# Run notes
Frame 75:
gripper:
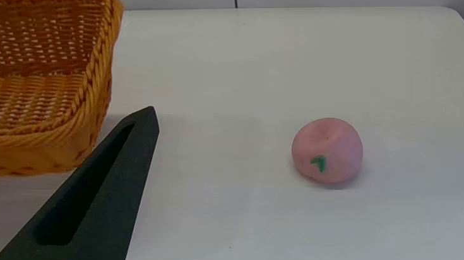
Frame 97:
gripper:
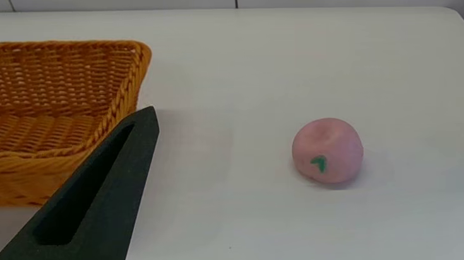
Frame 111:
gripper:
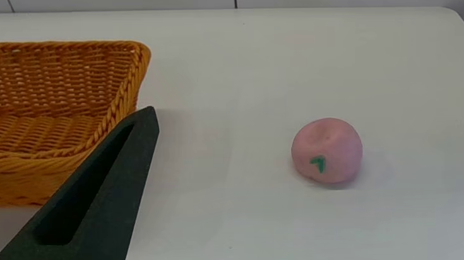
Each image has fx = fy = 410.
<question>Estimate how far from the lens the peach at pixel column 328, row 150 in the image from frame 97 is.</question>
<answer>Approx. 347mm.</answer>
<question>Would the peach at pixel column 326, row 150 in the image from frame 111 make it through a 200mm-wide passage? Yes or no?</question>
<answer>Yes.</answer>
